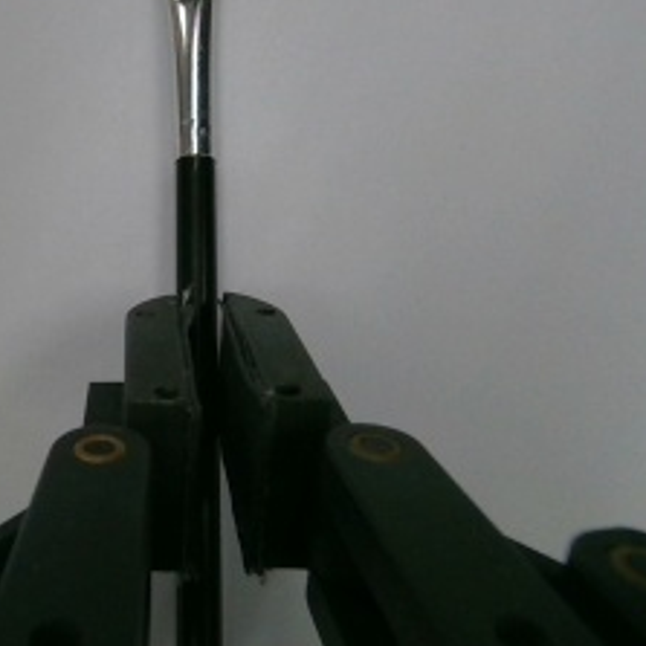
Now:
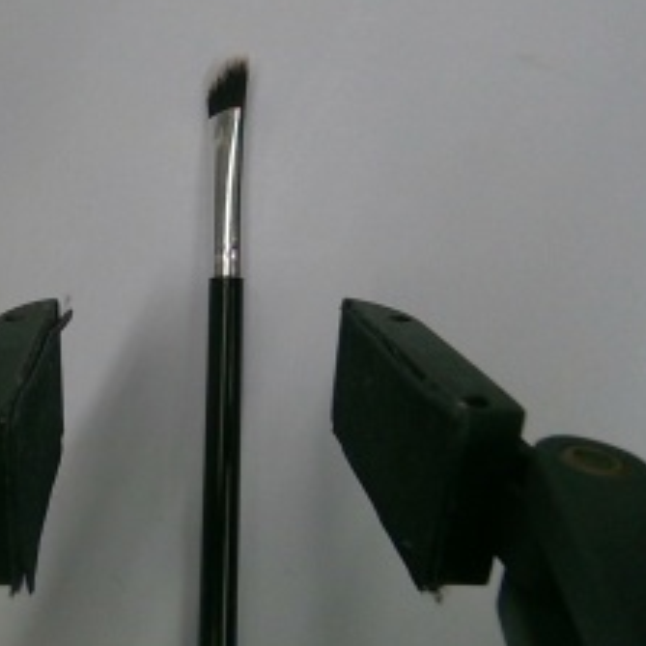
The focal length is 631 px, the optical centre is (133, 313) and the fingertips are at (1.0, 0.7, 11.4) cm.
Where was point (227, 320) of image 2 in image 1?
[198, 205]
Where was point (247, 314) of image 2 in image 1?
[221, 203]
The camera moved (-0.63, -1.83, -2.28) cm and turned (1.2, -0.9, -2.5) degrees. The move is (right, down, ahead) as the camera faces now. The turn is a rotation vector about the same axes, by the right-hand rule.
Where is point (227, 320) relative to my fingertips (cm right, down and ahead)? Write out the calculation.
Match in image 1: (198, 205)
Lens distortion: small
Corrected for the turn = (198, 205) rotated by (-1.2, 0.9, 2.5) degrees = (212, 222)
Shift in y = 222 - 320 = -98 px
Pixels from centre = 222 - 313 = -91 px
Depth = (focal length · move down - pixels from centre · move ahead) / shift = (631 · (-1.83) - (-91) · (-2.28)) / (-98) = (-1154.73 - 207.48) / (-98) = -1362.21 / (-98) = 13.9 cm
Right of the camera = (x - centre x) · depth / focal length = (227 - 133) · 13.9 / 631 = 2.1 cm
Down from the camera = (y - centre y) · depth / focal length = (320 - 313) · 13.9 / 631 = 0.2 cm
From the fingertips = (right, down, depth) - fingertips = (2.1, 0.2, 13.9) - (1.0, 0.7, 11.4) = (1.1, -0.5, 2.5) cm
Between the fingers? no
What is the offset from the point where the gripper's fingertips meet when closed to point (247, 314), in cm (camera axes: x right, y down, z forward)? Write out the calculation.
Match in image 1: (221, 203)
Lens distortion: small
Corrected for the turn = (221, 203) rotated by (-1.2, 0.9, 2.5) degrees = (235, 220)
Shift in y = 220 - 314 = -94 px
Pixels from centre = 220 - 313 = -93 px
Depth = (focal length · move down - pixels from centre · move ahead) / shift = (631 · (-1.83) - (-93) · (-2.28)) / (-94) = (-1154.73 - 212.04) / (-94) = -1366.77 / (-94) = 14.5 cm
Right of the camera = (x - centre x) · depth / focal length = (247 - 133) · 14.5 / 631 = 2.6 cm
Down from the camera = (y - centre y) · depth / focal length = (314 - 313) · 14.5 / 631 = 0.0 cm
From the fingertips = (right, down, depth) - fingertips = (2.6, 0.0, 14.5) - (1.0, 0.7, 11.4) = (1.6, -0.7, 3.1) cm
Between the fingers? no
